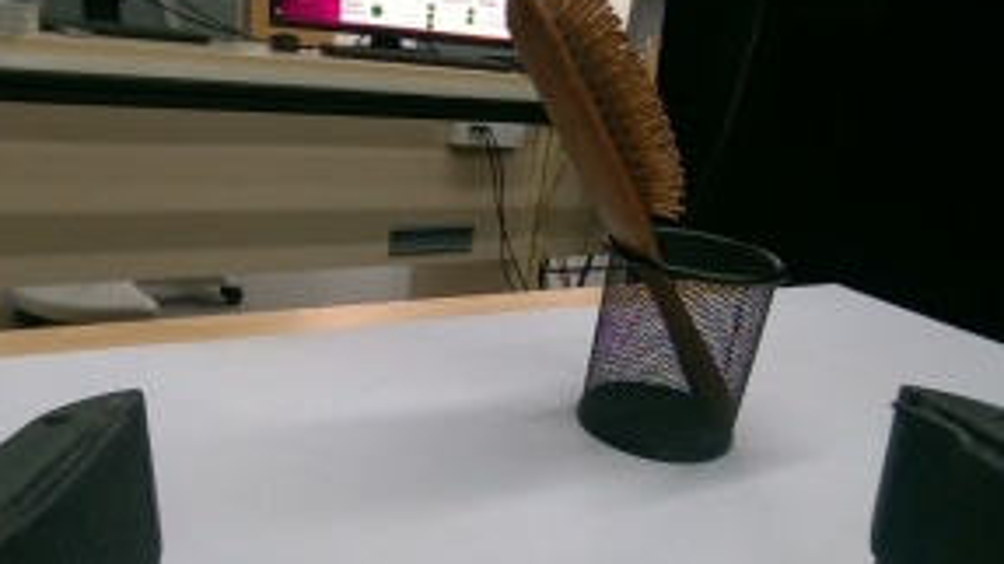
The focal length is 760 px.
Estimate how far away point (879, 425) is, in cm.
44.1
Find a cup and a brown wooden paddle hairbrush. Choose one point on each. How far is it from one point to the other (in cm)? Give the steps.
Cup: at (683, 306), depth ≈ 34.4 cm
Brown wooden paddle hairbrush: at (582, 64), depth ≈ 31.3 cm
Difference across the image ≈ 11.0 cm
Depth difference = 34.4 − 31.3 = 3.1 cm
Straight-line distance = √(difference across the image² + depth difference²) = √(11.0² + 3.1²) = 11.4 cm
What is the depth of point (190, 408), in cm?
38.1
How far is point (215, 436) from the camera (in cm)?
35.7
